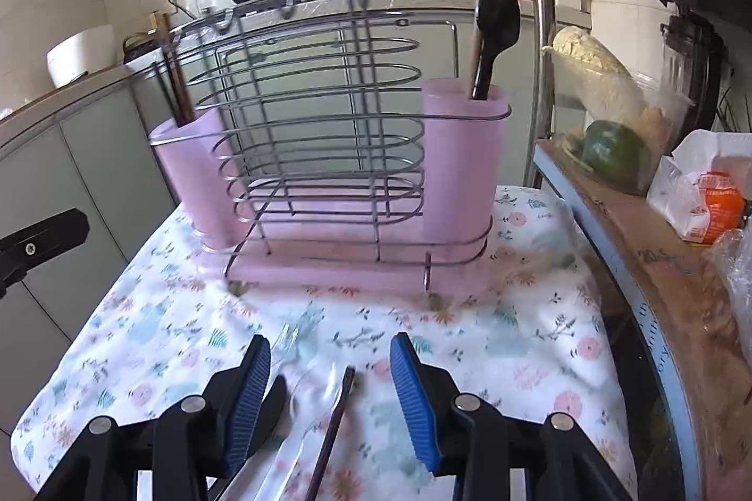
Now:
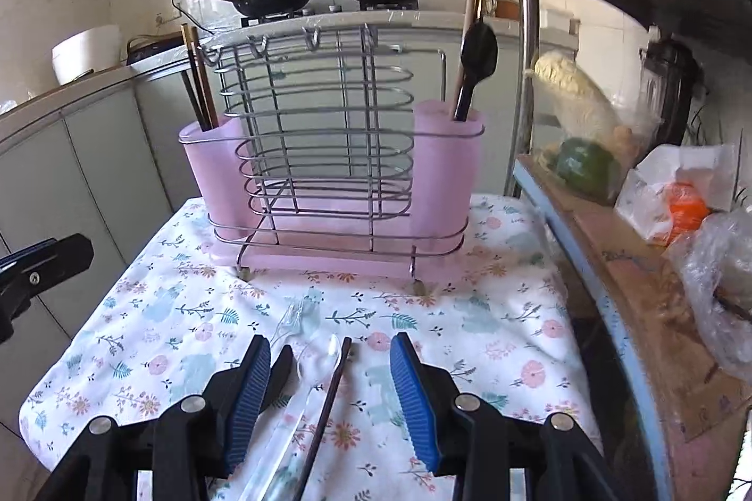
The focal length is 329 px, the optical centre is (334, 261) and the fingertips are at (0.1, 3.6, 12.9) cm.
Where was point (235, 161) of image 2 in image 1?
[214, 162]
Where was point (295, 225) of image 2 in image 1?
[288, 232]
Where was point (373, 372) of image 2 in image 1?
[380, 409]
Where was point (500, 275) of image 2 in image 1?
[528, 283]
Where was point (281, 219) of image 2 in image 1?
[271, 227]
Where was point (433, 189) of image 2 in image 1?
[449, 183]
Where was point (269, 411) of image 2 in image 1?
[260, 455]
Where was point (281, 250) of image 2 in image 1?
[273, 261]
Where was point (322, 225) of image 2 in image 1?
[320, 231]
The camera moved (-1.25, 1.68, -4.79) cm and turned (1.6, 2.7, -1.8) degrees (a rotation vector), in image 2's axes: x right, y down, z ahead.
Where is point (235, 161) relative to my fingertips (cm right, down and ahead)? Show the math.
In image 1: (214, 162)
Lens distortion: small
Corrected for the turn = (214, 162) rotated by (-1.6, -2.7, 1.8) degrees = (200, 166)
Shift in x = 200 − 235 = -35 px
Pixels from centre = 200 − 334 = -134 px
Depth = (focal length × move right − pixels from centre × move ahead) ÷ shift = (329 × (-1.25) − (-134) × (-4.79)) ÷ (-35) = (-411.25 − 641.86) ÷ (-35) = -1053.11 ÷ (-35) = 30.1 cm
Right of the camera ≈ -9.6 cm
Down from the camera ≈ -9.7 cm
Offset = (right, down, depth) − fingertips = (-9.6, -9.7, 30.1) − (0.1, 3.6, 12.9) = (-9.7, -13.3, 17.2) cm
Between the fingers? no
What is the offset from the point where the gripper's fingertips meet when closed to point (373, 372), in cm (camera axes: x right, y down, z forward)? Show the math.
In image 1: (380, 409)
Lens distortion: too large to triangulate
Depth ≈ 24.7 cm
Right of the camera ≈ 3.1 cm
Down from the camera ≈ 8.8 cm
Offset = (right, down, depth) − fingertips = (3.1, 8.8, 24.7) − (0.1, 3.6, 12.9) = (3.0, 5.2, 11.8) cm
Between the fingers? no
